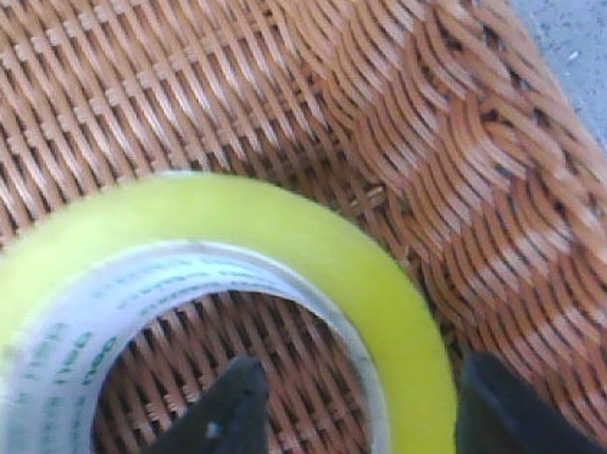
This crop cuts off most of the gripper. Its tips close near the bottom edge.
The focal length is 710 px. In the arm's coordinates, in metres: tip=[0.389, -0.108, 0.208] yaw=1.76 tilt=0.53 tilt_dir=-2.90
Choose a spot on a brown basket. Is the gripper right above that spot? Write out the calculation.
Brown basket: pixel (350, 65)
Where the gripper would land: (353, 410)
Gap right in the image: about -0.004 m
Gap up in the image: about 0.095 m
Image right, in the arm's axes = (cos(yaw), sin(yaw)) = (cos(1.76), sin(1.76)) = (-0.188, 0.982)
Image up, in the arm's axes = (-sin(yaw), cos(yaw)) = (-0.982, -0.188)
Move = gap right * image right + gap up * image up = -0.004 * (-0.188, 0.982) + 0.095 * (-0.982, -0.188) = (-0.093, -0.022) m
New position = tip + move = (0.389, -0.108) + (-0.093, -0.022) = (0.296, -0.130) m
Distance to move = sqrt((-0.093)^2 + (-0.022)^2) = 0.096 m
Lined up (within 0.02 m)? 0.096 >= 0.02, so no
